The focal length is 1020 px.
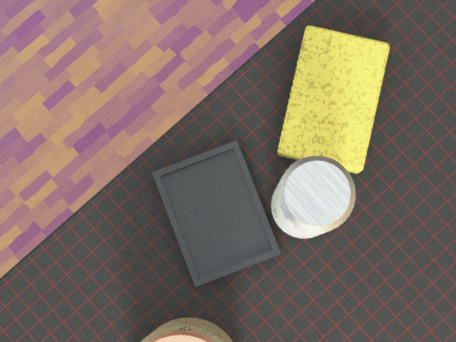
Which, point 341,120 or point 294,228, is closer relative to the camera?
point 294,228

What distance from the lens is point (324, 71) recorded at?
815 millimetres

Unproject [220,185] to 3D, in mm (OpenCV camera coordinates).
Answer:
(-6, 12, 828)

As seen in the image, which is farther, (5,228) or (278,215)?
(5,228)

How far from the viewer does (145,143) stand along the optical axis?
1.664 m

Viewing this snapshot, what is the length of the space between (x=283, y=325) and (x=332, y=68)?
20.9 cm

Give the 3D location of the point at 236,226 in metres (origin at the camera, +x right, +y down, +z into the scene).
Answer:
(0.007, 0.045, 0.824)

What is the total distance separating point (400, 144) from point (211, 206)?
0.531 ft

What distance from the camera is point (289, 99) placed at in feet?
2.673

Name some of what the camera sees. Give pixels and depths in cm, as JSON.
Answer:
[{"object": "tray", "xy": [216, 213], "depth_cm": 82.6}]

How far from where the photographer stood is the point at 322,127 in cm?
81.1

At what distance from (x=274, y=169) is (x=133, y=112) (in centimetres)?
86.4

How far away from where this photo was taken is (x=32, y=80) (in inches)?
65.92

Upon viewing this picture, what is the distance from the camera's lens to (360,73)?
0.815m

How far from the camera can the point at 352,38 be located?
81.8 cm

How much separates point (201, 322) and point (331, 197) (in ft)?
0.496

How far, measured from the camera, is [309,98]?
81.3 cm

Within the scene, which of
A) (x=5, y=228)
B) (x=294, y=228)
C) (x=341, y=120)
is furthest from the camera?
(x=5, y=228)
